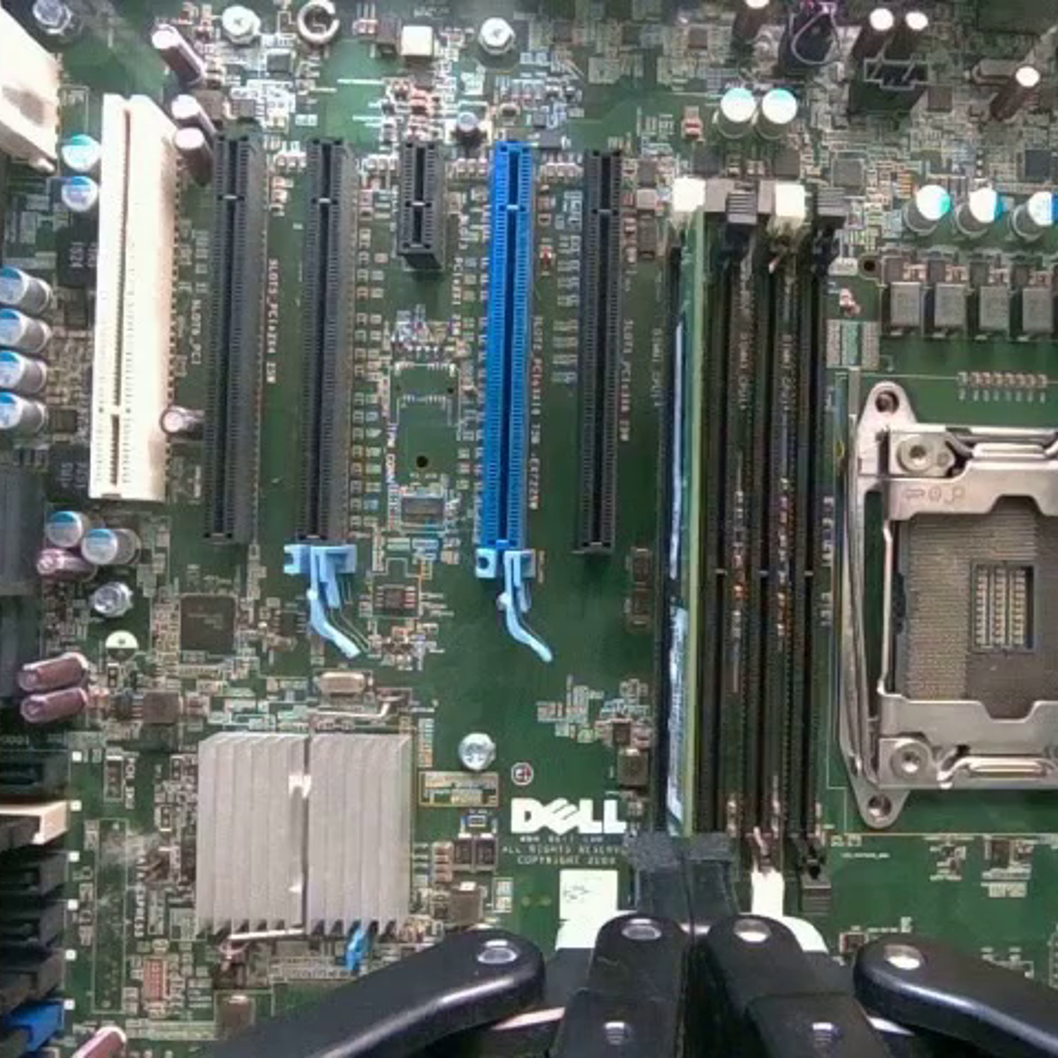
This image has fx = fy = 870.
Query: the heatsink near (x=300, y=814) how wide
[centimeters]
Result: About 4.5cm, judging by the image.
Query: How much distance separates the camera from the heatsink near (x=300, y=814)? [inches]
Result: 7.5in from the camera.
